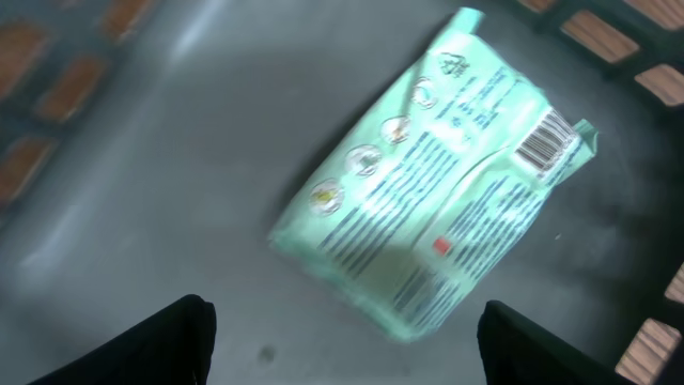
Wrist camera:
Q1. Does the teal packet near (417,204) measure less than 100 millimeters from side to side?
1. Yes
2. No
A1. 1

